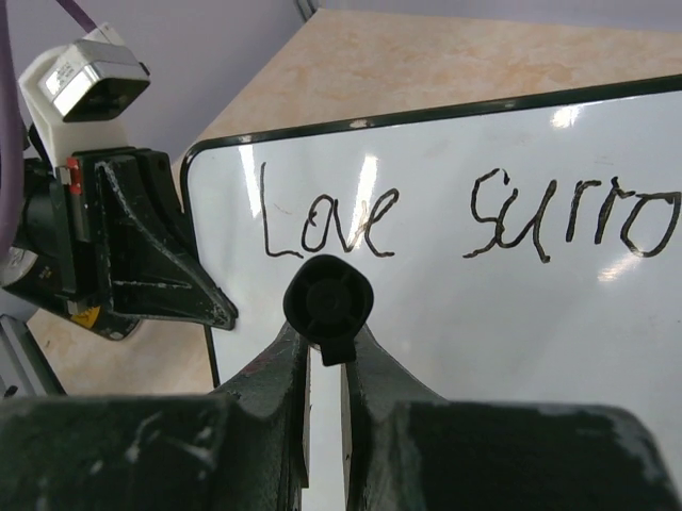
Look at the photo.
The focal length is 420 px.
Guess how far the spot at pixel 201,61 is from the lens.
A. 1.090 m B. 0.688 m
B
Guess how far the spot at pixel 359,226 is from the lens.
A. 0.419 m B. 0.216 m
B
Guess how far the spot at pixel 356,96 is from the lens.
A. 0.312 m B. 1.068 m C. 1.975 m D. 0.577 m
D
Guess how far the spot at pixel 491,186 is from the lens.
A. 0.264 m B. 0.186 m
B
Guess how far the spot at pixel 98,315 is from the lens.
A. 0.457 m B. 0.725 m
A
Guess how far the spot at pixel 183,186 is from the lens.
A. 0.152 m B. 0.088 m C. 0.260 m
C
